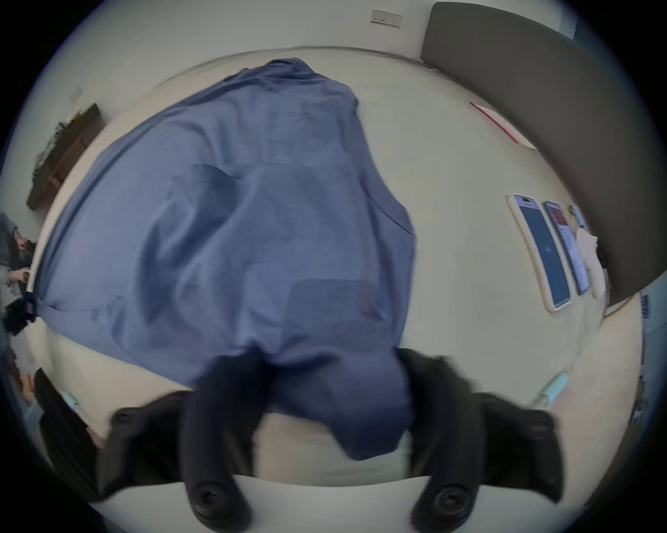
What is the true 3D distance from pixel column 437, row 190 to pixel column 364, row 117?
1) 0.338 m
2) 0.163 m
2
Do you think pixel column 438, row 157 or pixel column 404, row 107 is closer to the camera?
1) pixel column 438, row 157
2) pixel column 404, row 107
1
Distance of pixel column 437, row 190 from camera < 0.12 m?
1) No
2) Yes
1
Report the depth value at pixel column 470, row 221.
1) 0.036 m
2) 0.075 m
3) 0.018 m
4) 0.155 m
4
